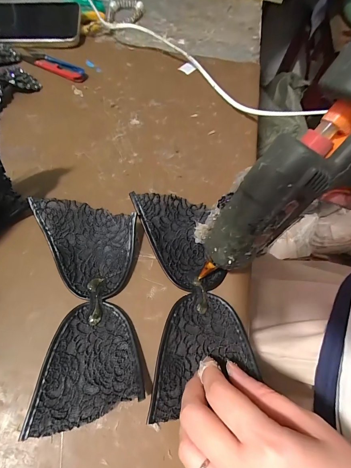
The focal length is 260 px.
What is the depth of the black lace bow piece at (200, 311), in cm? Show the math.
Edge pixels: (151, 192), (169, 421)
Physical size ≈ 21.1 cm
Size in pixels = √((169 − 151)² + (421 − 192)²) = 230 px
Distance from the camera = focal length × physical size ÷ size in pixels = 260 × 21.1 ÷ 230 = 23.9 cm
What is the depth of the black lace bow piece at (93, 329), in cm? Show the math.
Edge pixels: (72, 200), (64, 432)
Physical size ≈ 20.7 cm
Size in pixels = √((72 − 64)² + (432 − 200)²) = 232 px
Distance from the camera = focal length × physical size ÷ size in pixels = 260 × 20.7 ÷ 232 = 23.2 cm
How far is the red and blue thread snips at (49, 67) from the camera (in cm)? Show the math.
Edge pixels: (21, 53), (86, 78)
Physical size ≈ 10.2 cm
Size in pixels = √((86 − 21)² + (78 − 53)²) = 70 px
Distance from the camera = focal length × physical size ÷ size in pixels = 260 × 10.2 ÷ 70 = 37.9 cm
